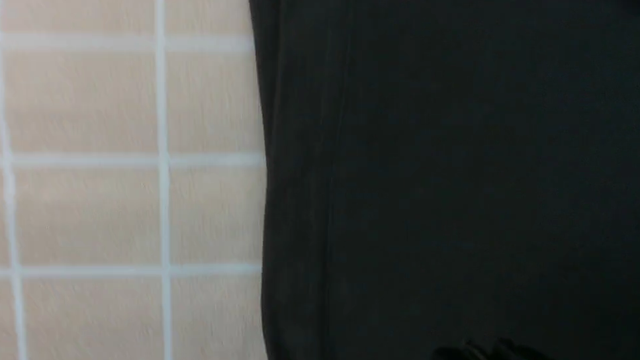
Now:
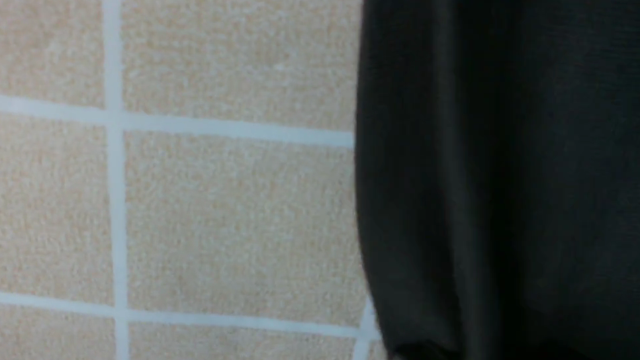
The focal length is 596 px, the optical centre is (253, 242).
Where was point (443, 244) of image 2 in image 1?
[321, 327]
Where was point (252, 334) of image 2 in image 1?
out of view
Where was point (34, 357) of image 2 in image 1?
out of view
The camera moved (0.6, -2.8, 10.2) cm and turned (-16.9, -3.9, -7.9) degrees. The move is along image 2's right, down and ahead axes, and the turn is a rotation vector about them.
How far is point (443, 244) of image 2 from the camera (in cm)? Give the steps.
Match in image 1: (321, 327)
Lens distortion: small
Corrected for the turn = (321, 327) rotated by (16.9, 3.9, 7.9) degrees = (362, 162)
Shift in y = 162 − 244 = -82 px
Pixels from centre = 162 − 242 = -80 px
Depth = (focal length × move down − pixels from centre × move ahead) ÷ shift = (596 × (-2.8) − (-80) × 10.2) ÷ (-82) = (-1668.8 − (-816)) ÷ (-82) = -852.8 ÷ (-82) = 10.4 cm
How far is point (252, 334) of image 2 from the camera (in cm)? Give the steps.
Match in image 1: out of view, so can't triangulate
Estimated depth ≈ 11.8 cm
